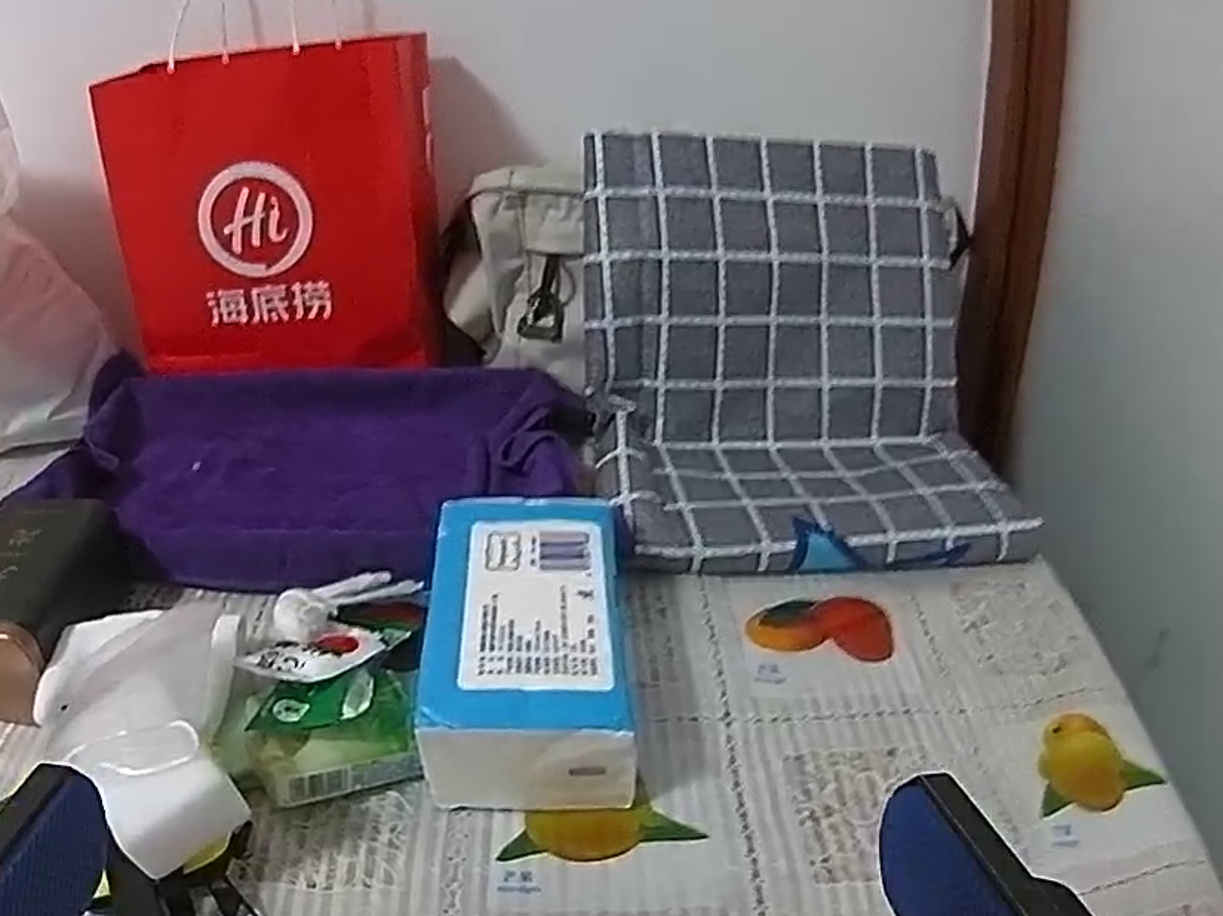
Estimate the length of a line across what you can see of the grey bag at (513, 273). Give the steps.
Actual size: about 14.5 cm
Edge pixels: (512, 168), (514, 366)
Size in pixels = sqrt((514 - 512)^2 + (366 - 168)^2) = 198 px
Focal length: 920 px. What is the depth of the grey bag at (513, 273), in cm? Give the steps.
Depth = focal length * actual size / size in pixels = 920 * 14.5 / 198 = 67.4 cm
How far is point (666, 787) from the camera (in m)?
0.39
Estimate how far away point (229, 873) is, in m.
0.35
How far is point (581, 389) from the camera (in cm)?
65.3
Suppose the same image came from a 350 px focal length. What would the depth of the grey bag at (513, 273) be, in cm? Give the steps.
Depth = focal length * actual size / size in pixels = 350 * 14.5 / 198 = 25.6 cm
